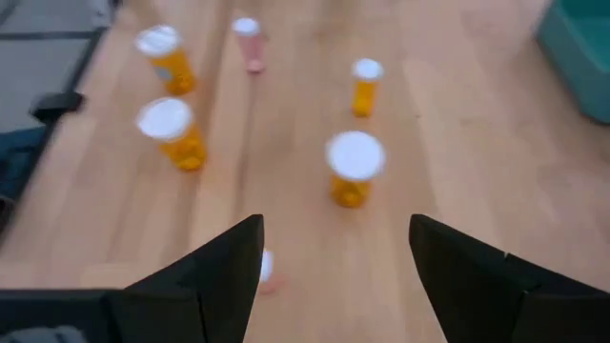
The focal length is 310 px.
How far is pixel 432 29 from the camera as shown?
16.68 inches

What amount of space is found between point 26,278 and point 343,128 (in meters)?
0.335

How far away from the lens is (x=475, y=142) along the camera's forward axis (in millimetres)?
327

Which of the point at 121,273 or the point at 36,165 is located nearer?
the point at 121,273

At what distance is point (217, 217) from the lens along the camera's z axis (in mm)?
298

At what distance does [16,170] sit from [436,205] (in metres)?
0.436

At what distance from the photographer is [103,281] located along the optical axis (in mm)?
272

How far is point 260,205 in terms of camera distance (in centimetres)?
30.3

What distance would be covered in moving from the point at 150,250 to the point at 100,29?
0.376m

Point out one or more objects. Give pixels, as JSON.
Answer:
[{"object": "small bottle", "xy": [265, 270]}]

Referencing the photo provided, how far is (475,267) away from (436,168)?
0.861 ft

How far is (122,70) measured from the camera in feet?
1.347

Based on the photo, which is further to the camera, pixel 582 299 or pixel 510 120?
pixel 510 120

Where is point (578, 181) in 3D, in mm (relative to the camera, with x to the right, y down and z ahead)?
(265, 9, 299)

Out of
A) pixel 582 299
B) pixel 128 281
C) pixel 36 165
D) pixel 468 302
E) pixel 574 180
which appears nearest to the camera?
pixel 582 299

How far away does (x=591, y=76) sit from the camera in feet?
1.014

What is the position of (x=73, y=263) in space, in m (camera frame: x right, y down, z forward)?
(-0.214, 0.083, 0.281)

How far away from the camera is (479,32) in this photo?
415 millimetres
